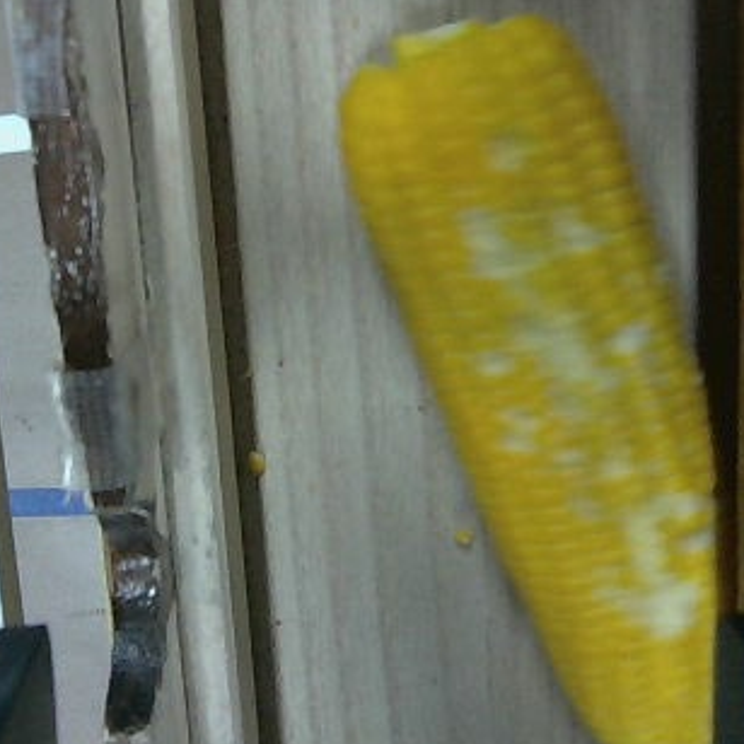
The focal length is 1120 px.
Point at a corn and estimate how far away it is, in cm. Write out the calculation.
Position in the image: (549, 385)
Edges: (463, 463), (699, 369)
Size in pixels = √((699 − 463)² + (463 − 369)²) = 254 px
True size ≈ 4.9 cm
Depth = focal length × true size ÷ size in pixels = 1120 × 4.9 ÷ 254 = 21.6 cm
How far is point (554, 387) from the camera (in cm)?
20.7
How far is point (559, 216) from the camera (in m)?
0.204
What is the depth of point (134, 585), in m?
0.192
